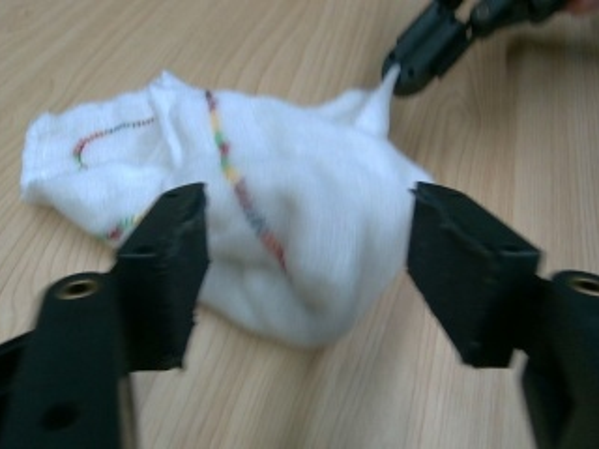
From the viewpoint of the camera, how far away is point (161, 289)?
73 mm

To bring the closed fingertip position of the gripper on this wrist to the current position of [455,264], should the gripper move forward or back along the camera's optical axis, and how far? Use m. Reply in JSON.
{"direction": "back", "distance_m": 0.029}

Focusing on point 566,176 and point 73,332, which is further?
point 566,176

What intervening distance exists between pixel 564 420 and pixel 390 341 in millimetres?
104

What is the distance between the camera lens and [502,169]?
0.220m

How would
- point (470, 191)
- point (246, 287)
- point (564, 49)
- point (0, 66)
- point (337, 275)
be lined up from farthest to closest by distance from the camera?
point (564, 49) > point (0, 66) > point (470, 191) > point (246, 287) > point (337, 275)

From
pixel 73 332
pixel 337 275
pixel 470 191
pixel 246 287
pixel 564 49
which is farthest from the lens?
pixel 564 49

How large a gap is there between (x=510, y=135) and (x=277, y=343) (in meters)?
0.177

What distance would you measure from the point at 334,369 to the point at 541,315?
0.316ft

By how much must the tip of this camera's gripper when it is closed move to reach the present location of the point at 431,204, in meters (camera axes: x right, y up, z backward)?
(0.025, 0.011, 0.019)

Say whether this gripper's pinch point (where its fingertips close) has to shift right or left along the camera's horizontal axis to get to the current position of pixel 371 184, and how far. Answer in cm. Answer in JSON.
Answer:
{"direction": "right", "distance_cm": 1.9}

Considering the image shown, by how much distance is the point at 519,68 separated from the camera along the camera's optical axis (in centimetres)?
27.0

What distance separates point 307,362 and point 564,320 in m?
0.106

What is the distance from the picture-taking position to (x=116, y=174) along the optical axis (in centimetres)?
17.8

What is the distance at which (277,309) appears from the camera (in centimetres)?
15.4

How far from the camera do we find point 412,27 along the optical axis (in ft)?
0.618

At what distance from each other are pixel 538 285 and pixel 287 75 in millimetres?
212

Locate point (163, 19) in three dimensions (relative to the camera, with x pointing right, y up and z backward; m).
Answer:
(-0.096, 0.145, -0.281)

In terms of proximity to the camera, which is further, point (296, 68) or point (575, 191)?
point (296, 68)

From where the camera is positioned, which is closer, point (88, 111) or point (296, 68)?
point (88, 111)

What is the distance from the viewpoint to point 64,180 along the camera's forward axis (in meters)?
0.177

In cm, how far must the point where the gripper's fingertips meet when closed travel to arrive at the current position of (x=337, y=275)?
2.6

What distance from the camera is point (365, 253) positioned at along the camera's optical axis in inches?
5.49

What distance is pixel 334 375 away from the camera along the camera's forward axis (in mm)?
156

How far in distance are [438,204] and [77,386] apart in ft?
0.256

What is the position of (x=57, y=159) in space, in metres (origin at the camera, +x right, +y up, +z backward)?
(-0.120, 0.032, -0.194)

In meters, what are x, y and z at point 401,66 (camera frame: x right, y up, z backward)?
(0.047, 0.074, -0.190)
